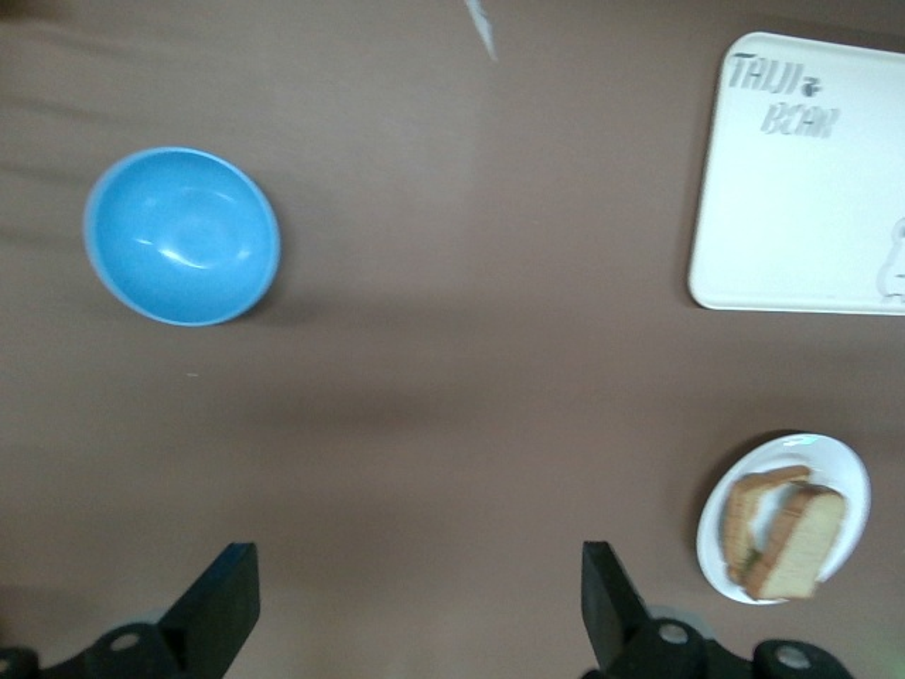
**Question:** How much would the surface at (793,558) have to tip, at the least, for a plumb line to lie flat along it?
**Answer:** 83°

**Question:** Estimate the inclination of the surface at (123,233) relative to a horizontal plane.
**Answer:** 45°

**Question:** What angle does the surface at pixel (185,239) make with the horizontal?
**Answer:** 8°

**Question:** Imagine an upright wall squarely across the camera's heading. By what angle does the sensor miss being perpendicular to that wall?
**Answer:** 18°

